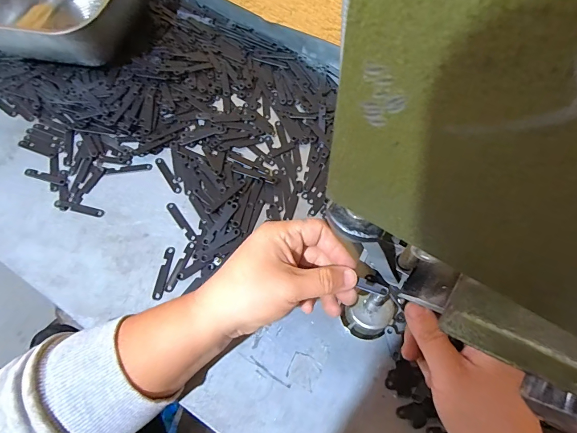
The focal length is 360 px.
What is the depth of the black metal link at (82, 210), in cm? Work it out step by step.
Edges: (54, 204), (104, 213)
Physical size ≈ 5.2 cm
Size in pixels = √((104 − 54)² + (213 − 204)²) = 51 px
Depth = focal length × physical size / size in pixels = 360 × 5.2 / 51 = 36.7 cm
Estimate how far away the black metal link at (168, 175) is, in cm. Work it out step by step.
Edges: (157, 158), (179, 193)
Physical size ≈ 4.4 cm
Size in pixels = √((179 − 157)² + (193 − 158)²) = 41 px
Depth = focal length × physical size / size in pixels = 360 × 4.4 / 41 = 38.6 cm
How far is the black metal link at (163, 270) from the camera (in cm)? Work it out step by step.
Edges: (171, 247), (156, 300)
Physical size ≈ 5.3 cm
Size in pixels = √((171 − 156)² + (300 − 247)²) = 55 px
Depth = focal length × physical size / size in pixels = 360 × 5.3 / 55 = 34.7 cm
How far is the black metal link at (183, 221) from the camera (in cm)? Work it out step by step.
Edges: (168, 203), (194, 240)
Physical size ≈ 4.6 cm
Size in pixels = √((194 − 168)² + (240 − 203)²) = 45 px
Depth = focal length × physical size / size in pixels = 360 × 4.6 / 45 = 36.8 cm
